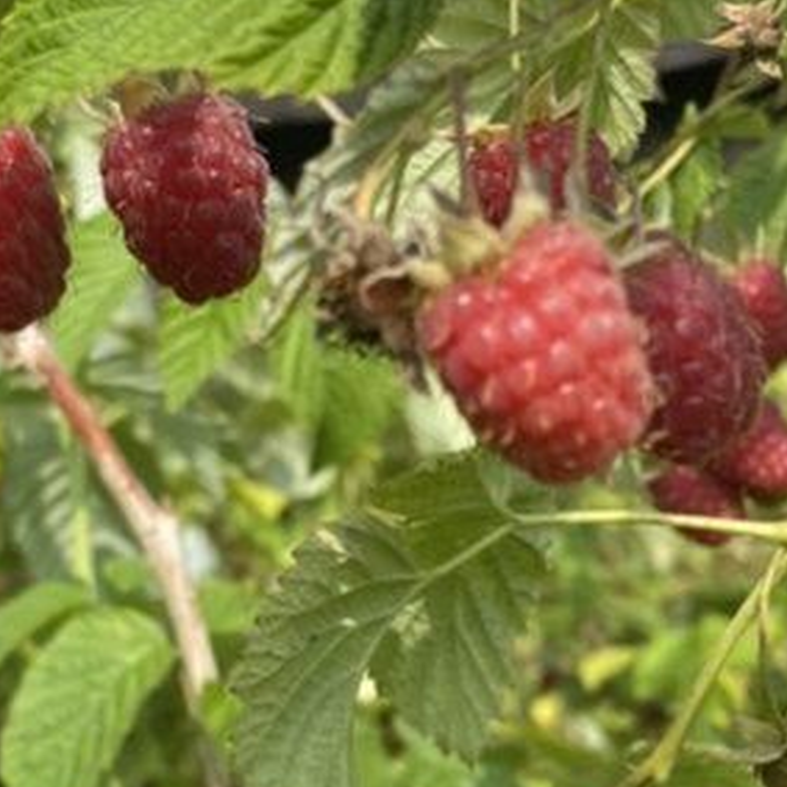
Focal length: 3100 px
### depth of the thorny stem located at 688,707
34.2 cm

### Jaw opening for the raspberry located at 543,354?
2.0 cm

### How far is the brown branch located at 193,691 away from the green leaf located at 393,629?
13.1 cm

